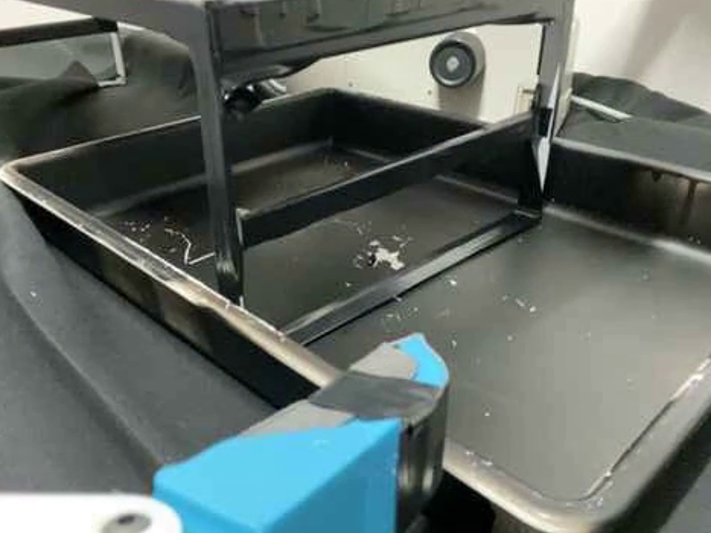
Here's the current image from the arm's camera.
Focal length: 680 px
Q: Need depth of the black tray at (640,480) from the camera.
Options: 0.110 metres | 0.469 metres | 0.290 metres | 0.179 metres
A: 0.179 metres
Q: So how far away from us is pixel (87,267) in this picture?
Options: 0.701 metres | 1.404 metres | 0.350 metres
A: 0.350 metres
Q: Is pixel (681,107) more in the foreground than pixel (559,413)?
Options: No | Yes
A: No
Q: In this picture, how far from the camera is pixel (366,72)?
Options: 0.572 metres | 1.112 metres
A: 0.572 metres
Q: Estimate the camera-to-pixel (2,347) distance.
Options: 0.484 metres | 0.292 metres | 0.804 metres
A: 0.292 metres
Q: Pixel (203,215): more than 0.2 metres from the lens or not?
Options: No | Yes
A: Yes
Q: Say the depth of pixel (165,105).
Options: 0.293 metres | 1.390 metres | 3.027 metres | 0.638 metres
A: 0.638 metres
